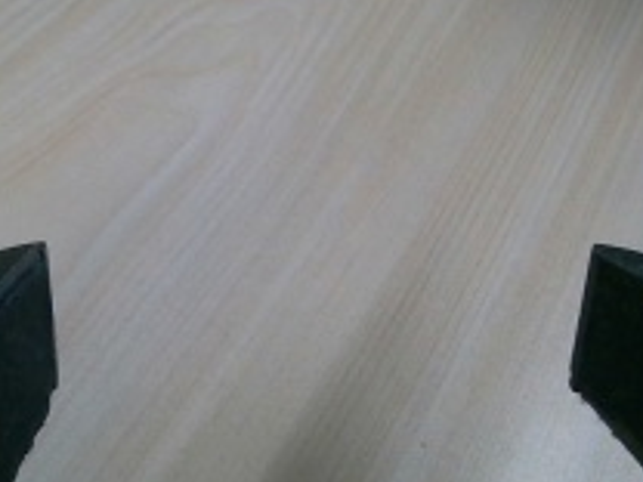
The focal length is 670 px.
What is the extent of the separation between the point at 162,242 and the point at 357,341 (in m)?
0.05

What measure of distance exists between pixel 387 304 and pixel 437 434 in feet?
0.10

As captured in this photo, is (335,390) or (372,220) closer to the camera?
(335,390)

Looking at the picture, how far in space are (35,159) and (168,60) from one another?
0.164 ft

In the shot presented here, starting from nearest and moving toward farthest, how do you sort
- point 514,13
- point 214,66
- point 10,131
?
point 10,131
point 214,66
point 514,13

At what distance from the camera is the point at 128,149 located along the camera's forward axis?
17.6 centimetres

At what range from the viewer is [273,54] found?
20.2cm

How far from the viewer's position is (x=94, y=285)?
15.5 cm

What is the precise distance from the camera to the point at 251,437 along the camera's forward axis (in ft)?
0.47

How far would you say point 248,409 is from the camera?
0.15m

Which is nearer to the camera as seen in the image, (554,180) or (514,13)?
(554,180)

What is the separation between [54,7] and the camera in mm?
200

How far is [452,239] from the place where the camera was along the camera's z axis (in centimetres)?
17.7

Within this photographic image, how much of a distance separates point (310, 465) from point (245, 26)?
0.13 meters

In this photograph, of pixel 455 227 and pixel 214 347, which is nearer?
pixel 214 347

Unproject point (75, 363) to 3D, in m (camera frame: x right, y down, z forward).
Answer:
(-0.055, 0.027, 0.145)

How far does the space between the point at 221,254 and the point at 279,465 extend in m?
0.05

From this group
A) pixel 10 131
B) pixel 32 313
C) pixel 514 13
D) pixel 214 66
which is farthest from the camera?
pixel 514 13

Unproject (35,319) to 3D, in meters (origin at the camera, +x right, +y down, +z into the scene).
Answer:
(-0.038, 0.011, 0.086)

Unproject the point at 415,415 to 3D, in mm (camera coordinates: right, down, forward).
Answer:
(21, 39, 152)

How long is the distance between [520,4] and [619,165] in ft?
0.22

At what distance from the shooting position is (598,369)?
0.314ft

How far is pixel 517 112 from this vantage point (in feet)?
0.67
